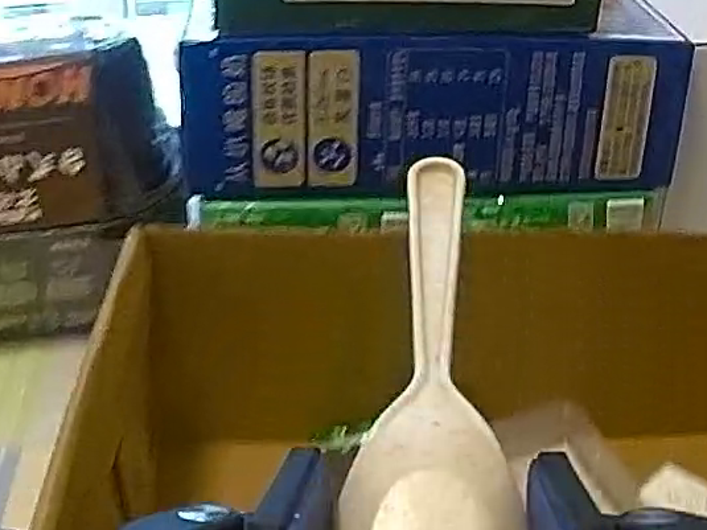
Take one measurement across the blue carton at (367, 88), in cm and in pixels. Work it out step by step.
Real size ≈ 27.7 cm
Edges: (182, 92), (689, 83)
Apparent size = √((689 − 182)² + (92 − 83)²) = 507 px
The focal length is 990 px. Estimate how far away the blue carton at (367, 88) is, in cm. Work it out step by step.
Depth = focal length × real size / apparent size = 990 × 27.7 / 507 = 54.1 cm
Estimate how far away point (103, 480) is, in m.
0.34
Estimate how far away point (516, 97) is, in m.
0.53
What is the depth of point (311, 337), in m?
0.47
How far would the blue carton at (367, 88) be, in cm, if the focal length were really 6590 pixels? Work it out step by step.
Depth = focal length × real size / apparent size = 6590 × 27.7 / 507 = 360.0 cm
